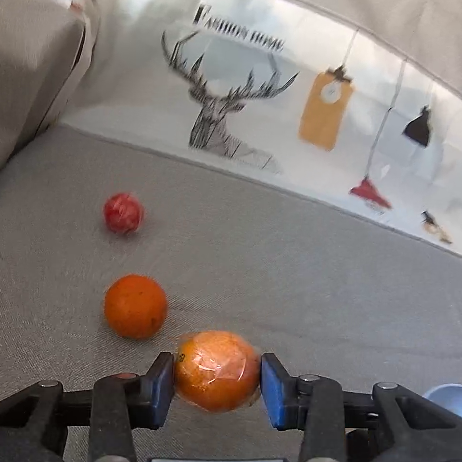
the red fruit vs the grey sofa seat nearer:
the red fruit
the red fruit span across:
3.3 cm
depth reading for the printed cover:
46.8 cm
